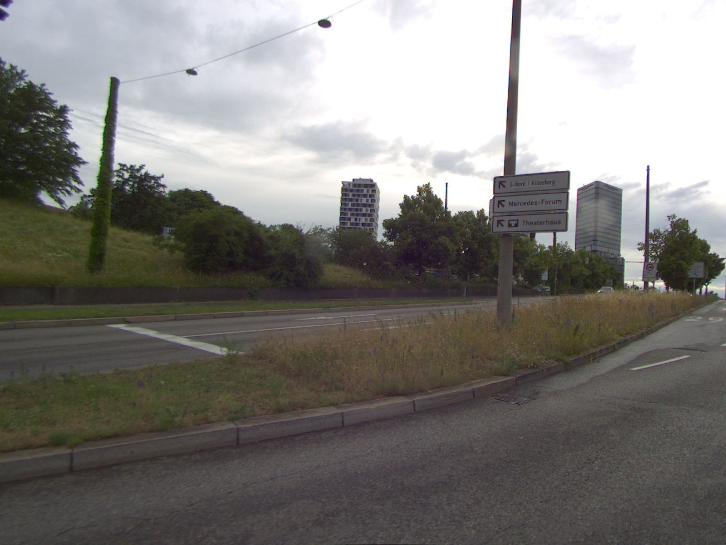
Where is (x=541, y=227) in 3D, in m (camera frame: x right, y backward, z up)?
(4.64, -11.39, 1.13)

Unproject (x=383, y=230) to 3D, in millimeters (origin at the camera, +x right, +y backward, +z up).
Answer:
(2252, -48439, 4429)

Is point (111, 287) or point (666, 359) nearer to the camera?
point (666, 359)

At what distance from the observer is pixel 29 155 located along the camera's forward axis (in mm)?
35056

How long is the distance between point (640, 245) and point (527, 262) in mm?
24315

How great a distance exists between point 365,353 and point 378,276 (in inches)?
1339

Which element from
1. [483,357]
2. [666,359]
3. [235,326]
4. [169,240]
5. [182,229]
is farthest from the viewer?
[169,240]

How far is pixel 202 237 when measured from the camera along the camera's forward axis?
1140 inches

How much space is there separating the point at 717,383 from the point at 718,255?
77732mm

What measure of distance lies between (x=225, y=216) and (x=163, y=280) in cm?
547

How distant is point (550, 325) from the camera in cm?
957

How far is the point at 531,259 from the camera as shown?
6706 centimetres

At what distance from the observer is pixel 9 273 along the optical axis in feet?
69.8

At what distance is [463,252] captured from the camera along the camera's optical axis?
176 feet

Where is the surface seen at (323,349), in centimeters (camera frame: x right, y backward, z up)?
(-65, -745, -123)

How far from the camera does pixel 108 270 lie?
80.3ft

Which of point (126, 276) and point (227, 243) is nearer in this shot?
point (126, 276)

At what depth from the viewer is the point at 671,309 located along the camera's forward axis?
23.2 meters

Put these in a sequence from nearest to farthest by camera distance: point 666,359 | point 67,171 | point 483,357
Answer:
point 483,357 < point 666,359 < point 67,171

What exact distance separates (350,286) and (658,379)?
98.7ft

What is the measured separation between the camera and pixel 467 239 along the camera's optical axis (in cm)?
5317

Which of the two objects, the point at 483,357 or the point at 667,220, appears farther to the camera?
the point at 667,220

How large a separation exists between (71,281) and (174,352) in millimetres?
16635
